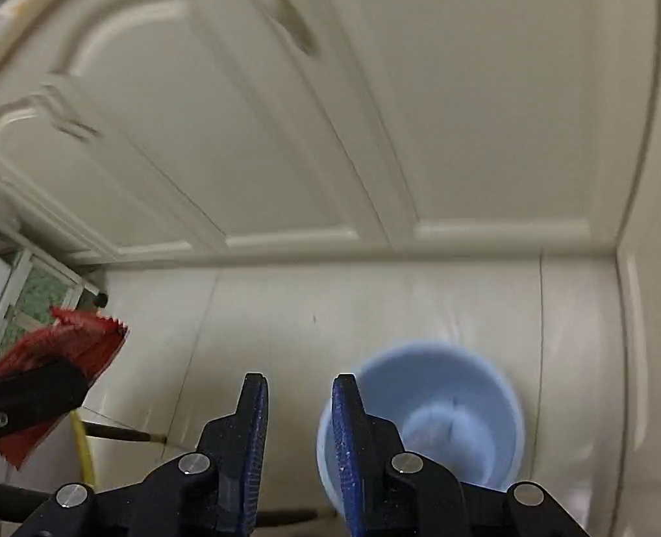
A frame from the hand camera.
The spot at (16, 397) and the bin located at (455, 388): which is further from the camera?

bin located at (455, 388)

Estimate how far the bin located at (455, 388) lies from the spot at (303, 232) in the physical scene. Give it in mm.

406

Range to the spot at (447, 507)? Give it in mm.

62

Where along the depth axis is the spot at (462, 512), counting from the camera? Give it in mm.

61

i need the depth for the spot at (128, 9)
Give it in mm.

364

